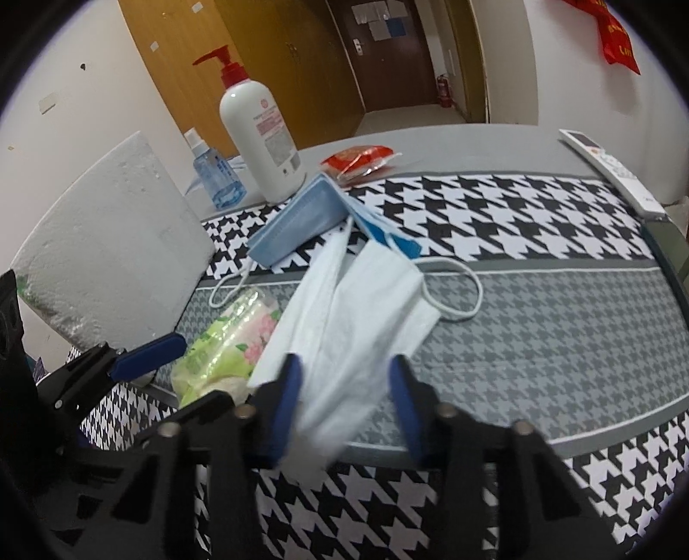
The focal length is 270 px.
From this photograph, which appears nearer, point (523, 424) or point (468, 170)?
point (523, 424)

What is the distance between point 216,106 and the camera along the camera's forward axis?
101.0cm

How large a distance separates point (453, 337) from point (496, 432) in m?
0.070

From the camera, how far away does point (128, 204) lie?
0.151m

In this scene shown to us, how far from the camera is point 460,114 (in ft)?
7.431

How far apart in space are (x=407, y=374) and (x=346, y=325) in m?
0.038

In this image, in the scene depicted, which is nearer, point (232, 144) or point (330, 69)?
point (232, 144)

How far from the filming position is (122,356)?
4.64 inches

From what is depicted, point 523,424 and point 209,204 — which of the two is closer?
point 523,424

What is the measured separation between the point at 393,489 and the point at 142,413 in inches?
7.98

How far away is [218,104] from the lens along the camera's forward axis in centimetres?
99.8

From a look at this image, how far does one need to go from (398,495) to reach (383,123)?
3.179 metres

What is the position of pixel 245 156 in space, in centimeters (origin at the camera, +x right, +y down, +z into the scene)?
(-10.3, -14.2, 23.3)

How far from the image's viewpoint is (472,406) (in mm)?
105

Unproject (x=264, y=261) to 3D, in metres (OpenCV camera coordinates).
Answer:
(-0.064, -0.025, 0.201)

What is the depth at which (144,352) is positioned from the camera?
0.419 feet

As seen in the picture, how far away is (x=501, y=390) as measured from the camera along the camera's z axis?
0.342 feet

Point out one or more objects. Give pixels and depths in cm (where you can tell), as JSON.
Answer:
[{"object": "blue spray bottle", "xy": [215, 177], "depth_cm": 29.8}, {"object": "remote", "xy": [612, 172]}, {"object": "white face mask", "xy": [358, 310], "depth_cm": 12.6}]
